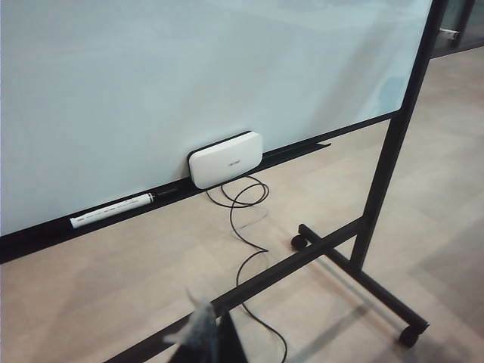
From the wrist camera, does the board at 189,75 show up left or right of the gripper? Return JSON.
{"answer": "left"}
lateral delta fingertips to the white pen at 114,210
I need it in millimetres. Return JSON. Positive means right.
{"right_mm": -177}
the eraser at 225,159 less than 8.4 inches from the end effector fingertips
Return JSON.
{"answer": false}
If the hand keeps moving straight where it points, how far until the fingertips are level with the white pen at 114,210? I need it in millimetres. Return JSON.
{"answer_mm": 327}
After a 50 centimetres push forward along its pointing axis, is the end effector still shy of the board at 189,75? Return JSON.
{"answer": false}
